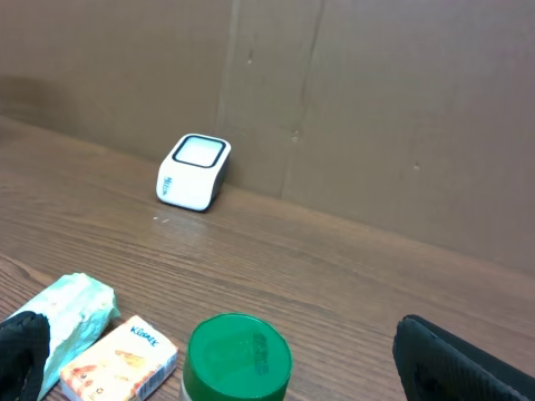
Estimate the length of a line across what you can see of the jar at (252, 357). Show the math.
Physical size ≈ 6.3 cm
Opposite edges: (186, 357), (290, 357)
Apparent size = 290 - 186 = 104 px
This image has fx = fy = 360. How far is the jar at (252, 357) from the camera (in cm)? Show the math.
Distance = focal length × physical size / apparent size = 360 × 6.3 / 104 = 21.8 cm
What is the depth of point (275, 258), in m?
0.470
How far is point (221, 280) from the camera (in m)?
0.416
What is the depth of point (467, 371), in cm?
6.7
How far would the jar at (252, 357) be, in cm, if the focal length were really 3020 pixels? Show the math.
Distance = focal length × physical size / apparent size = 3020 × 6.3 / 104 = 182.9 cm
